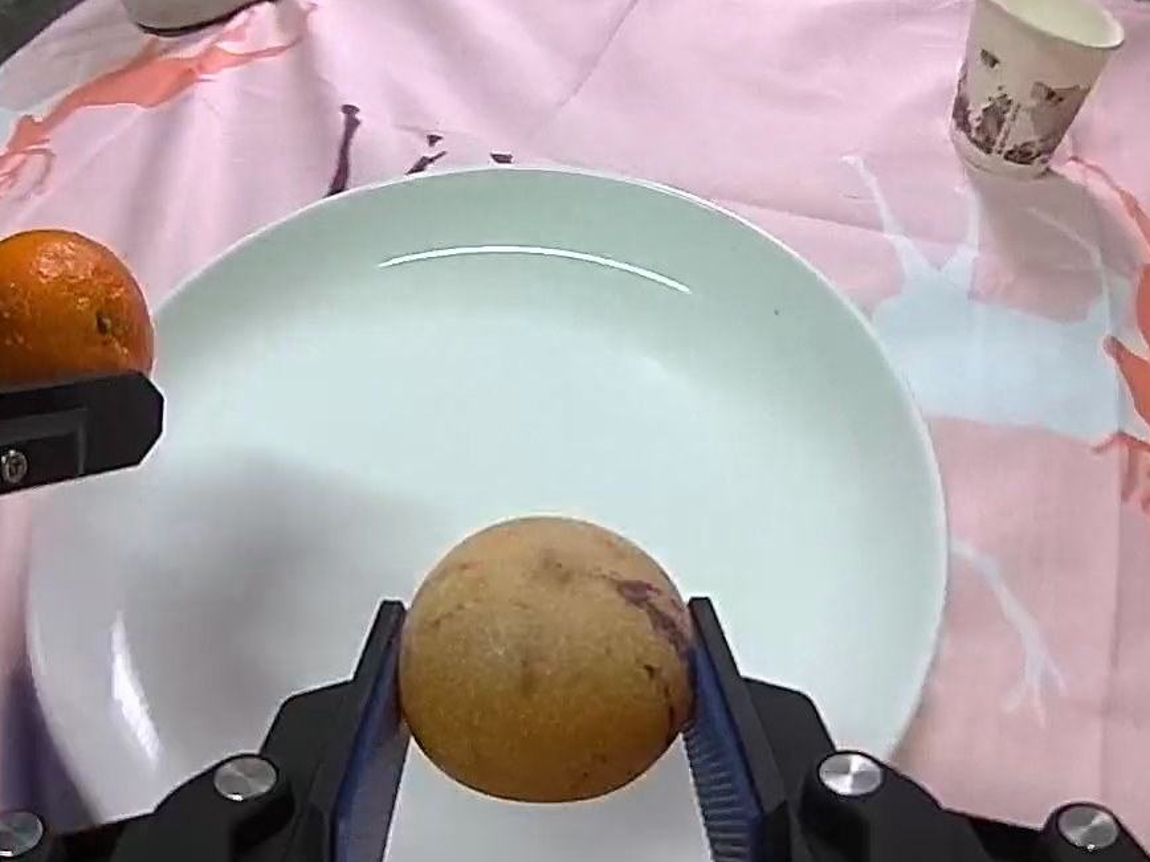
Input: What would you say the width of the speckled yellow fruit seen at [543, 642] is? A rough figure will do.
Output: The speckled yellow fruit seen at [543, 642] measures 4 cm across.
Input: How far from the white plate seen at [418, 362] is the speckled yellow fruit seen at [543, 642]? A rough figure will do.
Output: A string stretched from the speckled yellow fruit seen at [543, 642] to the white plate seen at [418, 362] would measure 18 cm.
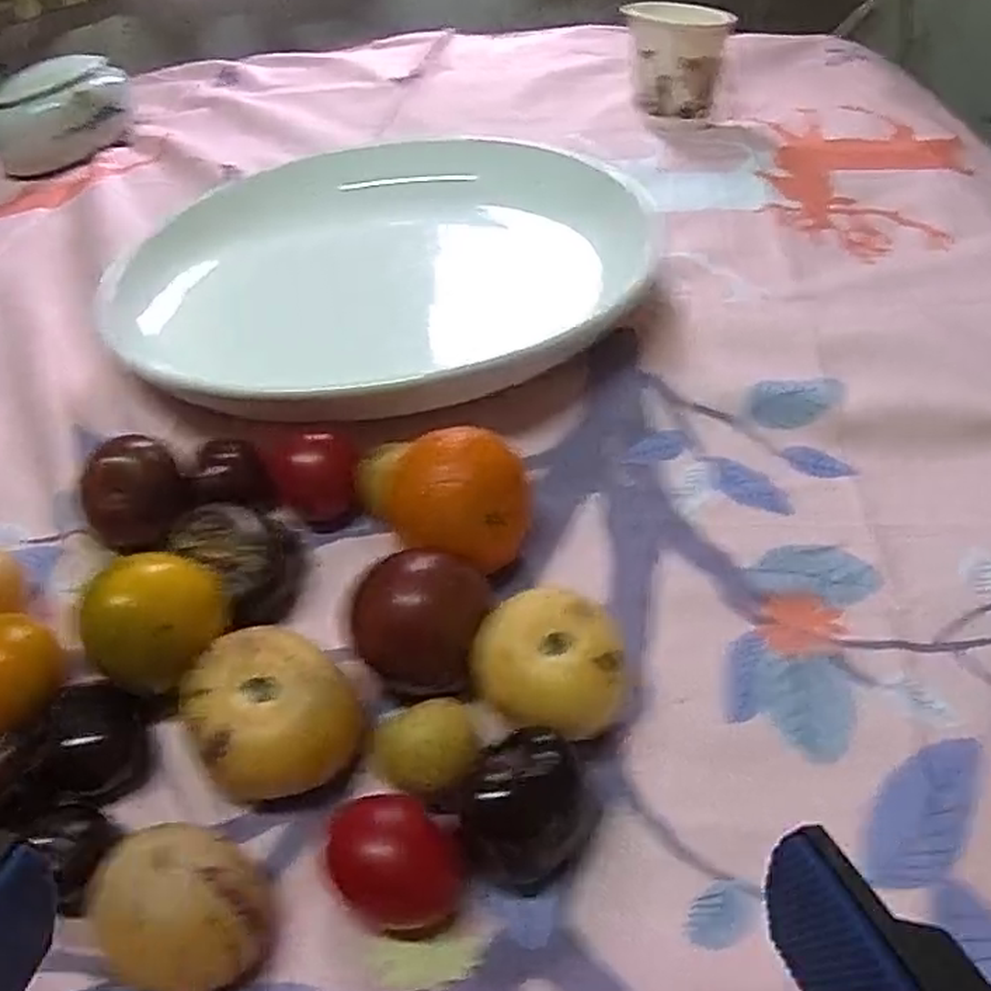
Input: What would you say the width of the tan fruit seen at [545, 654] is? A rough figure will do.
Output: The tan fruit seen at [545, 654] measures 4 cm across.
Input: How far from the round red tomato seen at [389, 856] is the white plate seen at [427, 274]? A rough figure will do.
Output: A string stretched from the white plate seen at [427, 274] to the round red tomato seen at [389, 856] would measure 29 cm.
